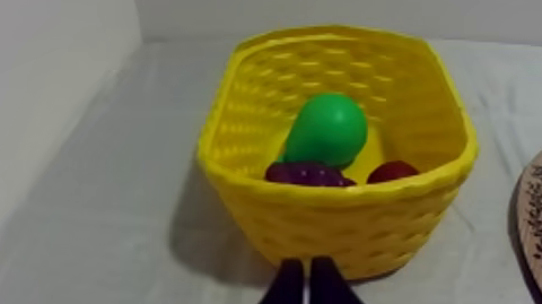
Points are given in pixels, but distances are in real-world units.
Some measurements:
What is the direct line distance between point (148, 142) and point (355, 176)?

22 cm

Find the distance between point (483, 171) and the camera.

38 cm

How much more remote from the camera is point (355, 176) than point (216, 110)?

8 cm

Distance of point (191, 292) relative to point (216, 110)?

13 cm

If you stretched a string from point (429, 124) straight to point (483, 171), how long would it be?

9 cm

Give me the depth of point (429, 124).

34 cm

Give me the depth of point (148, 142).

46 cm

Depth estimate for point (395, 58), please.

40 cm

